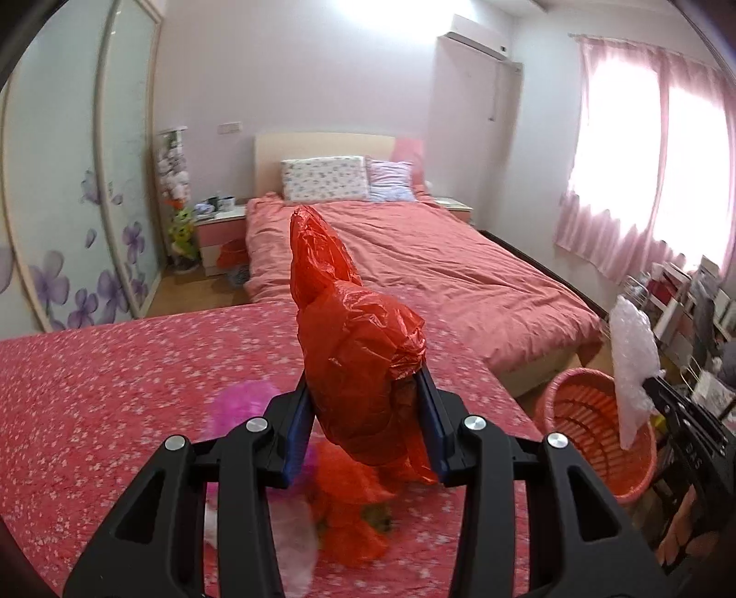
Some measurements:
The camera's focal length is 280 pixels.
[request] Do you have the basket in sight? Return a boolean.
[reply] true
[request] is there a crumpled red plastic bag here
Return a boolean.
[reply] true
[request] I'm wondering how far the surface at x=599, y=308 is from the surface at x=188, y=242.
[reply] 357.0 cm
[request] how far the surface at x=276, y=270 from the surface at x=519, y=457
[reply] 118.6 cm
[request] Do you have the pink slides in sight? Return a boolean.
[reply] false
